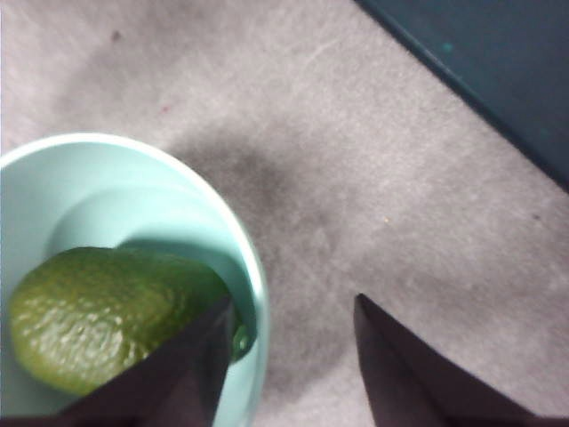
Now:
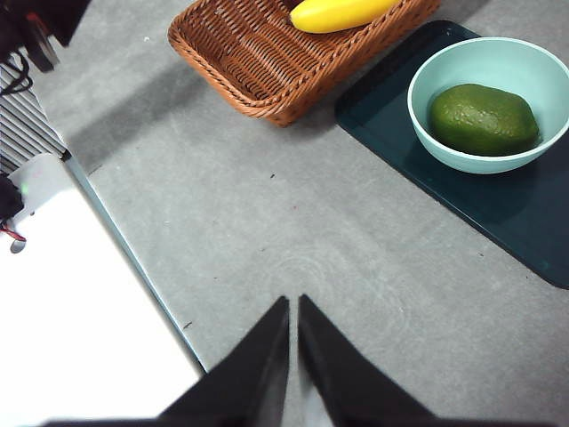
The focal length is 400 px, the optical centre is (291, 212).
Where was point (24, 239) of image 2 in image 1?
out of view
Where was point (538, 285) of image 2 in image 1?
out of view
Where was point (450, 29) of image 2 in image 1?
out of view
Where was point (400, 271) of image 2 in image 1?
[373, 251]
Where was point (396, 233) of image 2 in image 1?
[368, 170]
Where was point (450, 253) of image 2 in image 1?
[474, 215]
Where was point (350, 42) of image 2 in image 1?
out of view
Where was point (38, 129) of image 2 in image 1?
out of view
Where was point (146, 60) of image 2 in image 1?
out of view
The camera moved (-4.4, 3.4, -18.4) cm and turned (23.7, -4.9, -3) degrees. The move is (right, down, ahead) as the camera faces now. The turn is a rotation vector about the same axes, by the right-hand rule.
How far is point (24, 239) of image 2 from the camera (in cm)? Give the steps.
In image 1: out of view, so can't triangulate
Estimated depth ≈ 42.9 cm
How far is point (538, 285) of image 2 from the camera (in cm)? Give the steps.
In image 1: out of view, so can't triangulate
Estimated depth ≈ 29.7 cm
